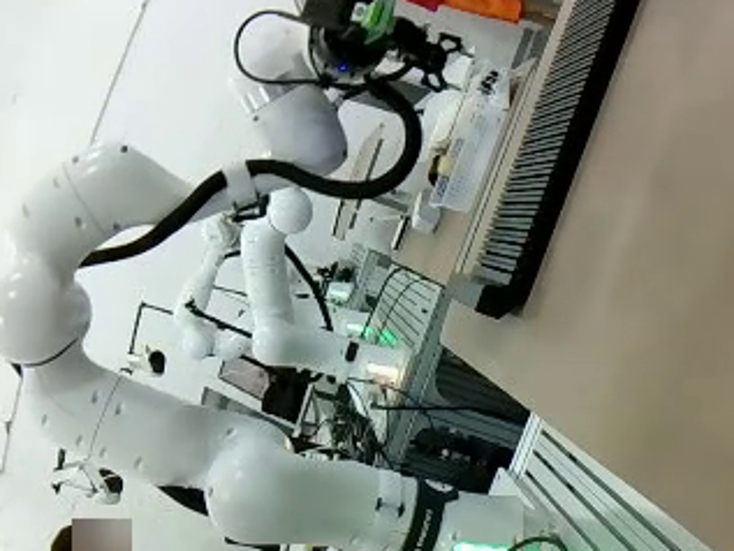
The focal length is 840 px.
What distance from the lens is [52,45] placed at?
4792 millimetres

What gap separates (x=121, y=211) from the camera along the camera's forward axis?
829mm

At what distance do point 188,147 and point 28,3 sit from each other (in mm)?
1398

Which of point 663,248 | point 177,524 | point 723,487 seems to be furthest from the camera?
point 177,524

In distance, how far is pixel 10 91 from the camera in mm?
4813

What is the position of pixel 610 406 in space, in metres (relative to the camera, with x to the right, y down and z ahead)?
(0.177, 0.094, 0.584)

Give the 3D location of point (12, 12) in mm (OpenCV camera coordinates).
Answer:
(-2209, -1673, 4724)

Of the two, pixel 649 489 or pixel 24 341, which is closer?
pixel 649 489

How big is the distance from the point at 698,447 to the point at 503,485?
0.682m

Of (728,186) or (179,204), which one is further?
(179,204)

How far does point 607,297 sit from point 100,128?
186.26 inches

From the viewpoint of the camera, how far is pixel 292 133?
0.958 metres

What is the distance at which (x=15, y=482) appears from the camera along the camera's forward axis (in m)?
5.136

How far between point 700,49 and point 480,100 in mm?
1494

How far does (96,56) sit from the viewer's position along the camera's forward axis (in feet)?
15.872

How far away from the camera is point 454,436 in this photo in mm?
2208

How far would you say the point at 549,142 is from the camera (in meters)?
0.895

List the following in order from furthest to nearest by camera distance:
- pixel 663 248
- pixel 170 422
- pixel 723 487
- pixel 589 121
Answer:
pixel 170 422 > pixel 589 121 > pixel 663 248 > pixel 723 487

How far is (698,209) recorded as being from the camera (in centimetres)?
56.1

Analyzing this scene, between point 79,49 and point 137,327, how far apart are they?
174.8 centimetres

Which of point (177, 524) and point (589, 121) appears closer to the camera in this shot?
point (589, 121)

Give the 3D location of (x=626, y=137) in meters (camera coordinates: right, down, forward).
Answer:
(0.238, -0.133, 0.748)

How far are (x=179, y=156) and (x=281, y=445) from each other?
426.9cm
